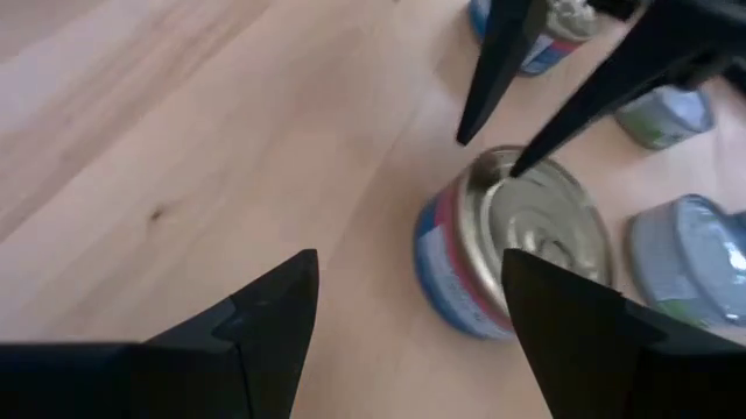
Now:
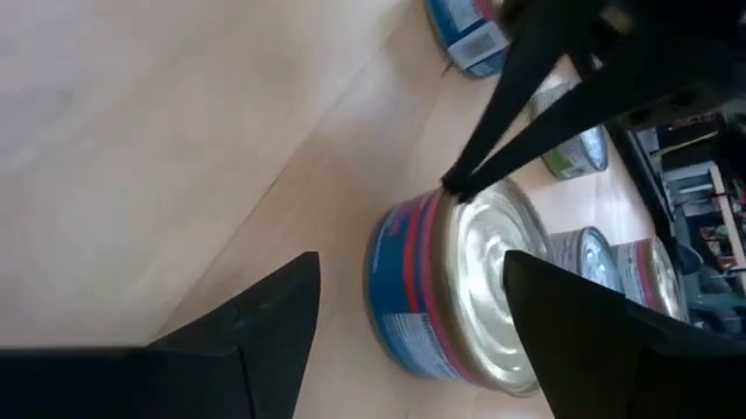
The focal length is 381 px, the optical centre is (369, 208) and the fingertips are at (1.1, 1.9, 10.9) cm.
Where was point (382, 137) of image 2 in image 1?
[446, 151]
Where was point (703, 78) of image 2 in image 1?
[709, 38]
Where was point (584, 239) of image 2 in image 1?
[682, 208]
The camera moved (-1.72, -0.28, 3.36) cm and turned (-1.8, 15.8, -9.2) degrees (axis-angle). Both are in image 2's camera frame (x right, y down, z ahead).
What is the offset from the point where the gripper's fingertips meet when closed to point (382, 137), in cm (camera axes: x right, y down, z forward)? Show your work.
Same point in image 1: (446, 151)
Lens distortion: small
Corrected for the turn = (446, 151) rotated by (1.8, -15.8, 9.2) degrees = (349, 144)
Disparity in x = 349 - 382 = -33 px
Pixels from centre = 349 - 369 = -20 px
Depth = (focal length * move right - pixels from centre * move ahead) / disparity = (381 * (-1.72) - (-20) * 3.36) / (-33) = (-655.32 - (-67.2)) / (-33) = -588.12 / (-33) = 17.8 cm
Right of the camera = (x - centre x) * depth / focal length = (382 - 369) * 17.8 / 381 = 0.6 cm
Down from the camera = (y - centre y) * depth / focal length = (137 - 208) * 17.8 / 381 = -3.3 cm
From the fingertips = (right, down, depth) - fingertips = (0.6, -3.3, 17.8) - (1.1, 1.9, 10.9) = (-0.5, -5.2, 6.9) cm
Would closing now pinch that exact spot? no
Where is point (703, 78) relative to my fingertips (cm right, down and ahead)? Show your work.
Same point in image 1: (709, 38)
Lens distortion: small
Corrected for the turn = (709, 38) rotated by (1.8, -15.8, 9.2) degrees = (575, 95)
Disparity in x = 575 - 703 = -128 px
Pixels from centre = 575 - 369 = 206 px
Depth = (focal length * move right - pixels from centre * move ahead) / disparity = (381 * (-1.72) - 206 * 3.36) / (-128) = (-655.32 - 692.16) / (-128) = -1347.48 / (-128) = 10.5 cm
Right of the camera = (x - centre x) * depth / focal length = (703 - 369) * 10.5 / 381 = 9.2 cm
Down from the camera = (y - centre y) * depth / focal length = (78 - 208) * 10.5 / 381 = -3.6 cm
From the fingertips = (right, down, depth) - fingertips = (9.2, -3.6, 10.5) - (1.1, 1.9, 10.9) = (8.1, -5.5, -0.4) cm
Would closing now pinch that exact spot? no
